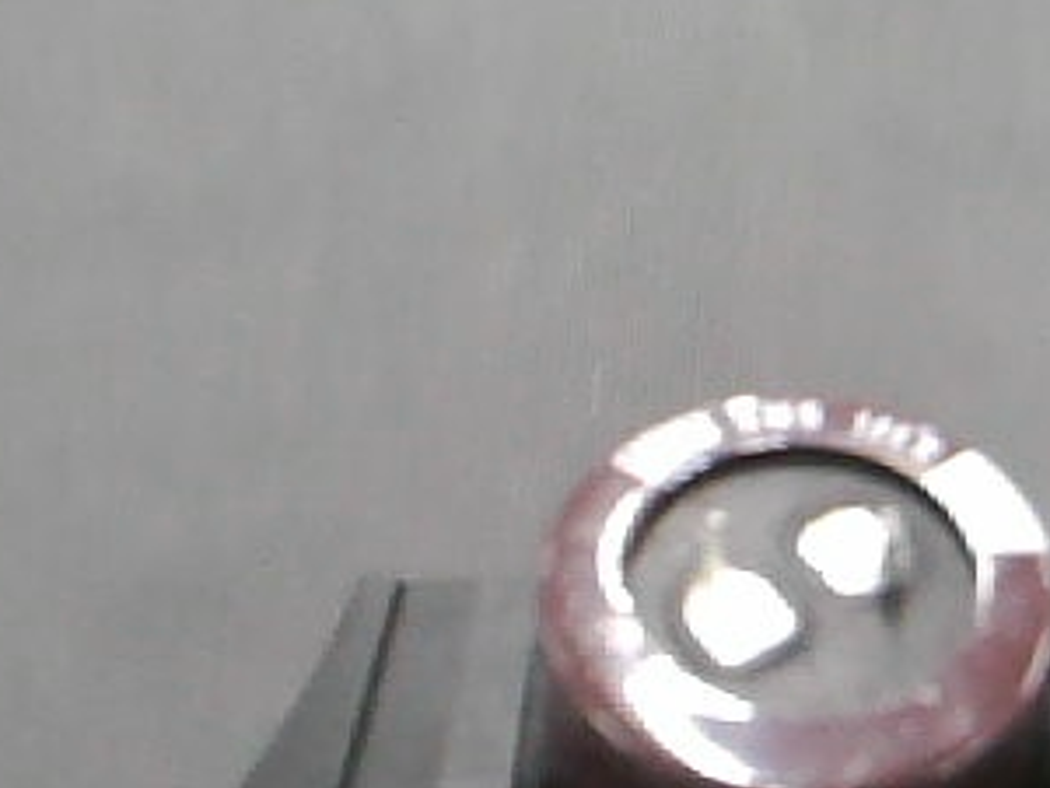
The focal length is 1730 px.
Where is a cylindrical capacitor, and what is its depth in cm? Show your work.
Pixel: (799, 607)
Opposite edges: (551, 763), (1030, 763)
Apparent size = 1030 − 551 = 479 px
Actual size ≈ 2.6 cm
Depth = focal length × actual size ÷ apparent size = 1730 × 2.6 ÷ 479 = 9.4 cm
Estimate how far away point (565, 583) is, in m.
0.097
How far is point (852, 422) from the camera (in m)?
0.109
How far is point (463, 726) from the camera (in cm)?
9.4
